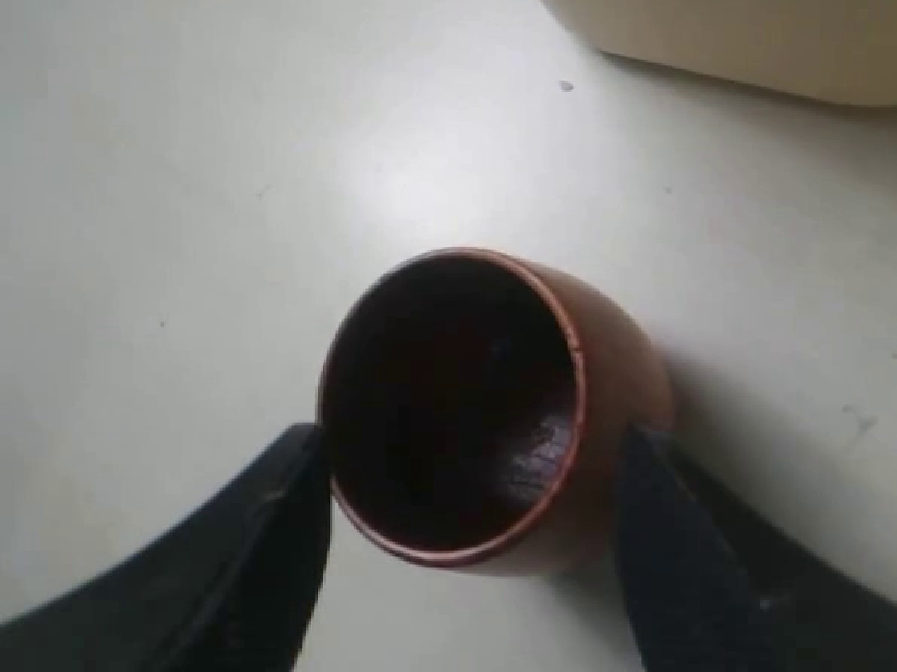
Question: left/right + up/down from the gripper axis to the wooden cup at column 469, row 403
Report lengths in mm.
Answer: 1 left, then 36 down

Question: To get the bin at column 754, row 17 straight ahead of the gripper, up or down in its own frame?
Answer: up

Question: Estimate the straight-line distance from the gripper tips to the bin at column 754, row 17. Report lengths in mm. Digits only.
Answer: 126

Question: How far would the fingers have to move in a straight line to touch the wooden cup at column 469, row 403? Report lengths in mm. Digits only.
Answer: 94

